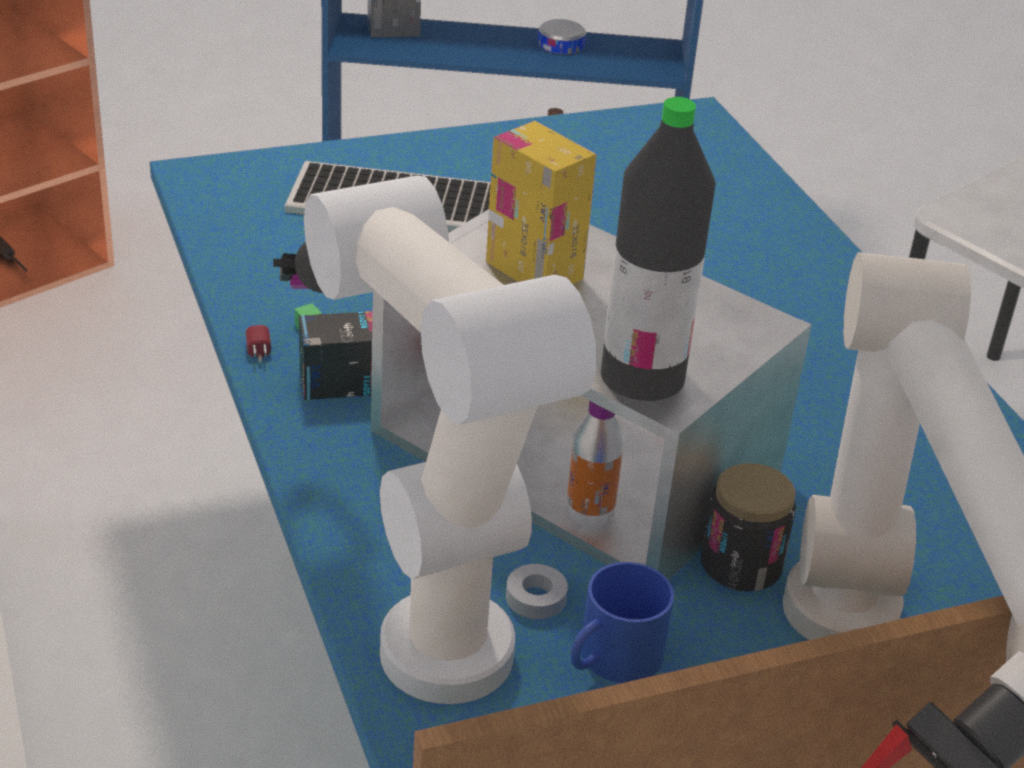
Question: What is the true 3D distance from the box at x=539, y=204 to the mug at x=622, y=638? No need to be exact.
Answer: 0.5 m

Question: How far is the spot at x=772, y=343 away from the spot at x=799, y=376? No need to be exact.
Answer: 0.1 m

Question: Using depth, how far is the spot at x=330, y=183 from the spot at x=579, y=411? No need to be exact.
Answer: 0.6 m

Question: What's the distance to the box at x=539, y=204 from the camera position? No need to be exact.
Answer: 1.8 m

